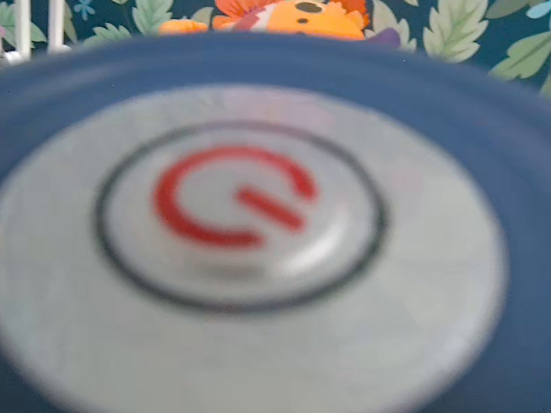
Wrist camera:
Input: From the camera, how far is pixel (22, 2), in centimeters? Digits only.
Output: 36.3
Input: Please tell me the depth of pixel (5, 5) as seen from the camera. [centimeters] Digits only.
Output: 54.4
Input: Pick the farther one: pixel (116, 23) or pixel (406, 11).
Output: pixel (116, 23)
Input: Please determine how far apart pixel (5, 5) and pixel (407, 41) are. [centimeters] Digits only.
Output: 46.4
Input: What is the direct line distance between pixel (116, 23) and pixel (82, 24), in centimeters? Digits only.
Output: 4.8
